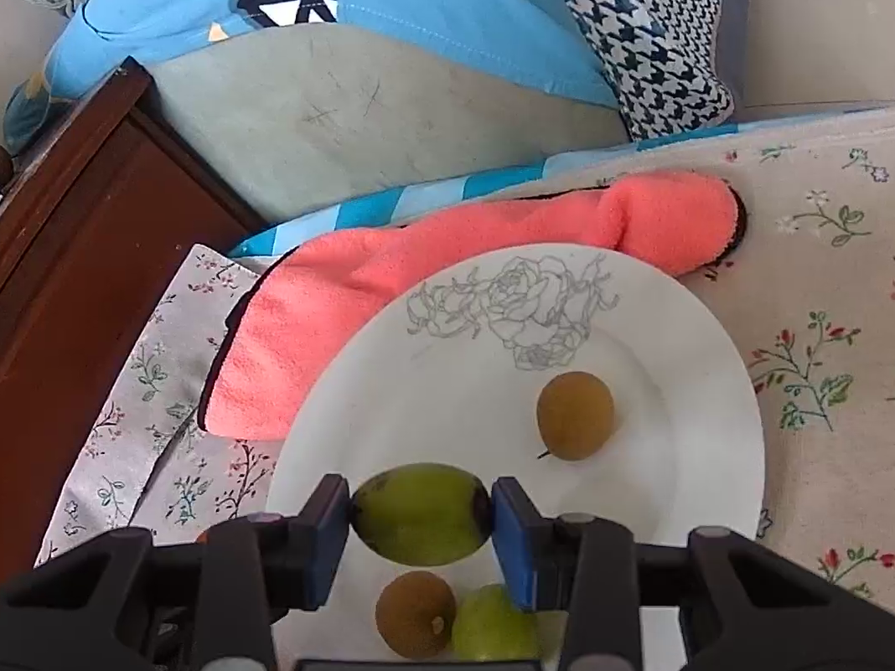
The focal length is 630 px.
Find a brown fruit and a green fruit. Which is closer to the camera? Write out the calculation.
Brown fruit: pixel (576, 410), depth ≈ 20.1 cm
Green fruit: pixel (422, 515), depth ≈ 13.2 cm
Comparison: 13.2 < 20.1
Answer: green fruit
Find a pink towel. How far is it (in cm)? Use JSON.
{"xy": [674, 220], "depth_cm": 23.3}
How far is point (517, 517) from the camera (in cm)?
10.9
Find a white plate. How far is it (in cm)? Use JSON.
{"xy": [446, 375], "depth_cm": 26.9}
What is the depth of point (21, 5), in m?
0.628
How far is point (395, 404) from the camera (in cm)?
27.5
